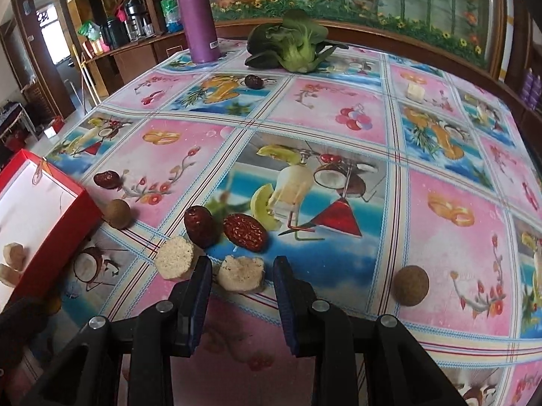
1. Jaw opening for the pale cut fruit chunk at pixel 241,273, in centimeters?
2.4 centimeters
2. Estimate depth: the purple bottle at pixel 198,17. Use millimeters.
331 millimeters
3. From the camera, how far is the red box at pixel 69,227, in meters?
0.134 meters
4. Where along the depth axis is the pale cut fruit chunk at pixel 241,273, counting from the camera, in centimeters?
11.5 centimeters
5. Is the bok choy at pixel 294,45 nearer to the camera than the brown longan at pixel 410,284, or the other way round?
the brown longan
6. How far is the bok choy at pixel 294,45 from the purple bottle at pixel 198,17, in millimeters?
216 millimeters
